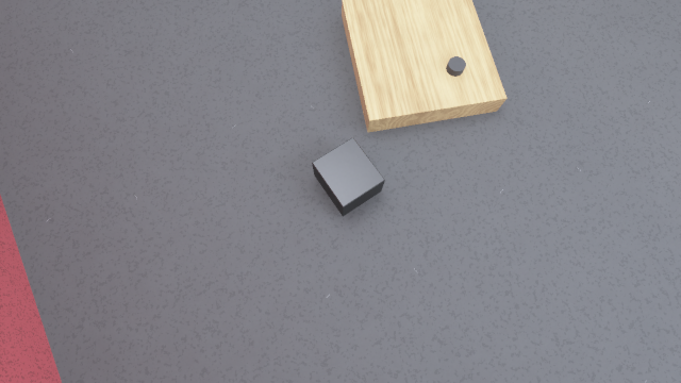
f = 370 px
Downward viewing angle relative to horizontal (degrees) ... 73
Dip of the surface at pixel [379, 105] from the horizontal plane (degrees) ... 0
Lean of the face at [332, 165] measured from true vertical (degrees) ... 90
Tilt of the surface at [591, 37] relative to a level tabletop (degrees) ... 0
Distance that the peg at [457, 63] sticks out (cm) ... 1.1
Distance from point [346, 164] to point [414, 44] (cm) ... 20.0
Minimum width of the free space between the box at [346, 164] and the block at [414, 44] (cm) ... 3.5
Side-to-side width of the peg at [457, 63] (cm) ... 2.3
